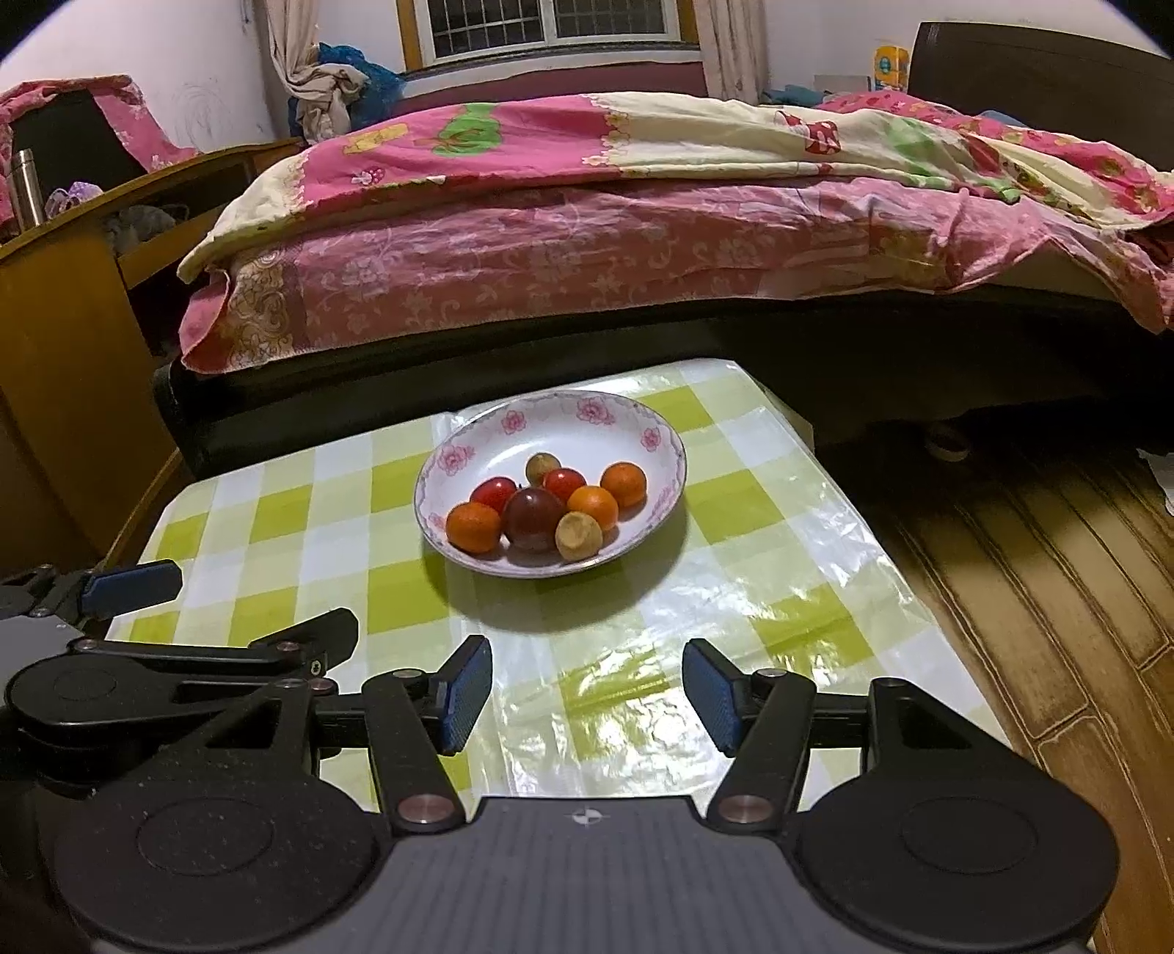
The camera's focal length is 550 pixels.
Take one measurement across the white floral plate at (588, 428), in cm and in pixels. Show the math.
Actual size ≈ 18.0 cm
Edges: (416, 510), (685, 459)
Size in the image = √((685 - 416)² + (510 - 459)²) = 274 px
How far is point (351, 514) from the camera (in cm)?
39.1
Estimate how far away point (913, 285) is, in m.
0.46
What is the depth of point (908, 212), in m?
0.42
